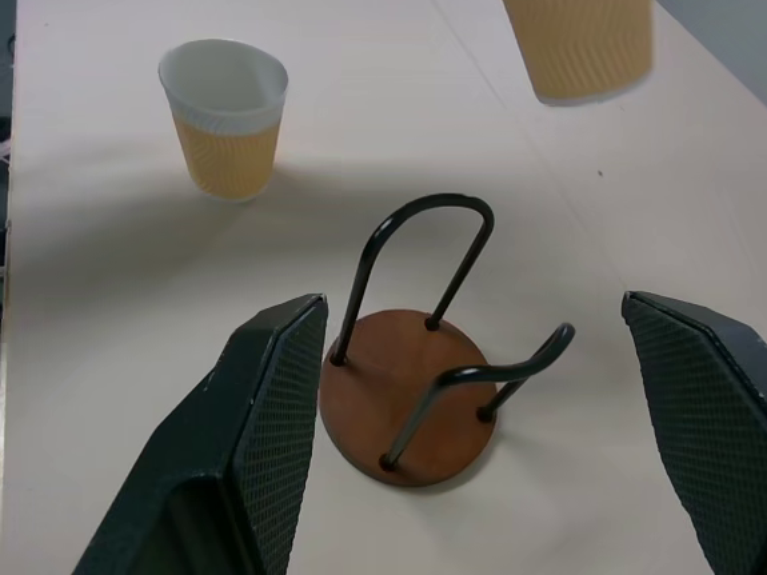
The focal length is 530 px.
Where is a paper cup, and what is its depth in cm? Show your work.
Location: (227, 87)
Opposite edges: (202, 190), (230, 40)
Apparent size = √((230 − 202)² + (190 − 40)²) = 153 px
True size ≈ 9.6 cm
Depth = focal length × true size / apparent size = 530 × 9.6 / 153 = 33.3 cm
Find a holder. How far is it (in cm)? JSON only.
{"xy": [410, 431], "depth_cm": 22.8}
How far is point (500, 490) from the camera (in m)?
0.287
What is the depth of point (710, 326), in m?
0.080
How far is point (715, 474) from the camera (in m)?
0.073
